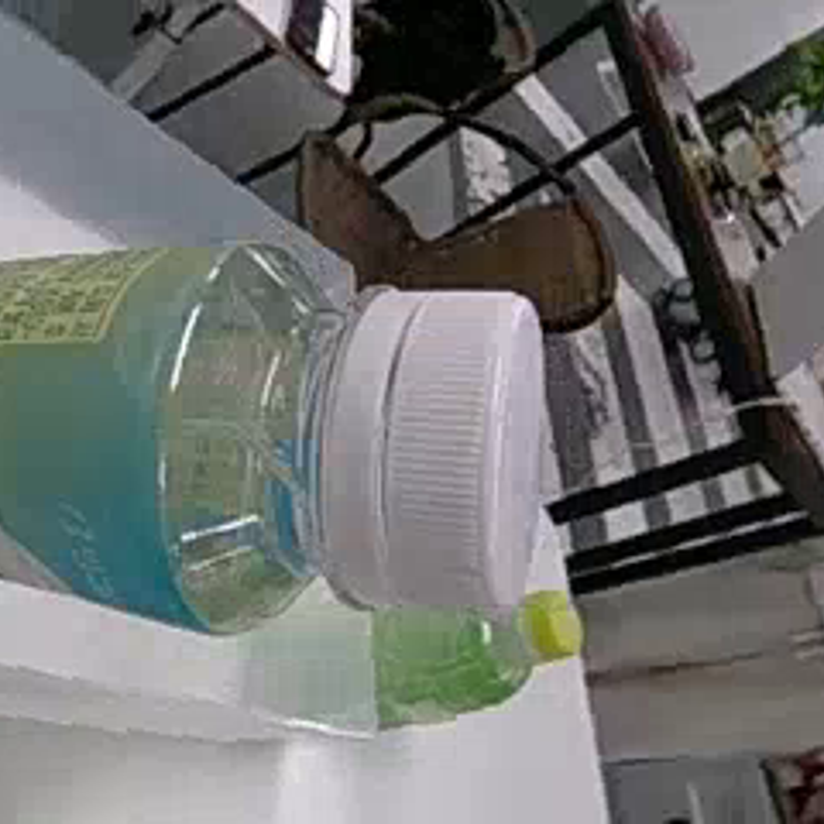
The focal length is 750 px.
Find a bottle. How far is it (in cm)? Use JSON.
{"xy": [454, 657], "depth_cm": 33.6}
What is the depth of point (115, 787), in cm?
31.2
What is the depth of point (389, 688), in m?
0.355
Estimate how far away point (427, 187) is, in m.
2.900
